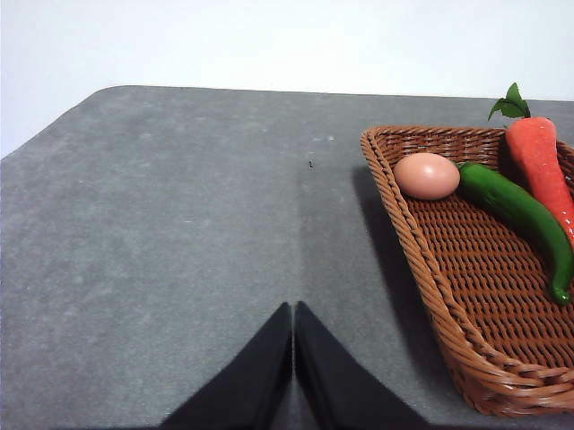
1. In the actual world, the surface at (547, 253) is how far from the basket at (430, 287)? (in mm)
155 mm.
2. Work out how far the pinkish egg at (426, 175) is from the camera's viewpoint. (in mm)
392 mm.
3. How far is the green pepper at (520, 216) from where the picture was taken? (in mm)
355 mm.
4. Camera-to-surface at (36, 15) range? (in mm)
665 mm.
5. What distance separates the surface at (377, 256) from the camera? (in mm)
352 mm.
